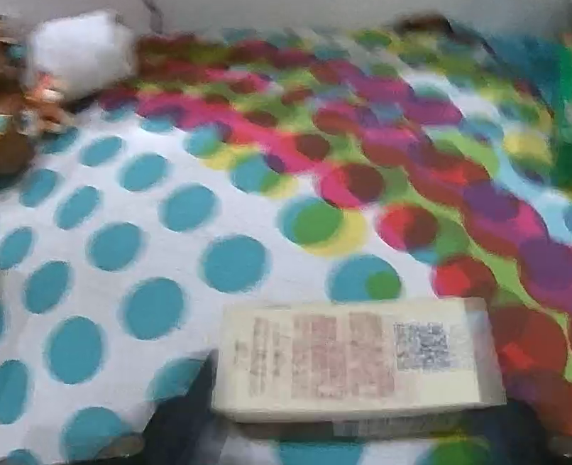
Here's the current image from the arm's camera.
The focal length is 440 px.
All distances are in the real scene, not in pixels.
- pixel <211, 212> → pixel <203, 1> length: 18.9 centimetres
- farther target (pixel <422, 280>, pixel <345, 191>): Pixel <345, 191>
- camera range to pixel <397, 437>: 10.8 centimetres
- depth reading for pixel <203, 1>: 27.3 centimetres
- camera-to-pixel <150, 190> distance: 18.1 centimetres
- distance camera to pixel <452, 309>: 9.6 centimetres
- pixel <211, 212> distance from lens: 16.9 centimetres
